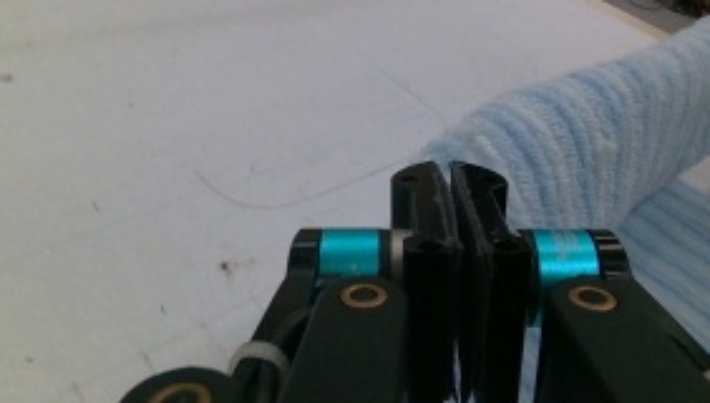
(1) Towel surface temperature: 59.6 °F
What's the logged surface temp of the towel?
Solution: 59.6 °F
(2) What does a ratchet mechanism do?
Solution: Allows motion in only one direction
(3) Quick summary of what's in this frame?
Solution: A black gripper with turquoise metal parts is next to a blue striped towel on a white, slightly marked surface.
(4) Which object, pixel [124, 175] or pixel [129, 311], has more distance to the camera? Format: JSON
Solution: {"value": "pixel [124, 175]"}
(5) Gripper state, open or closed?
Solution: Closed or nearly closed
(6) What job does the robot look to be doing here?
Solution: It looks to be handling or folding a towel.
(7) How far from the camera would you say the towel @ [615, 122] is (m)? Format: JSON
Solution: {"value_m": 0.186}
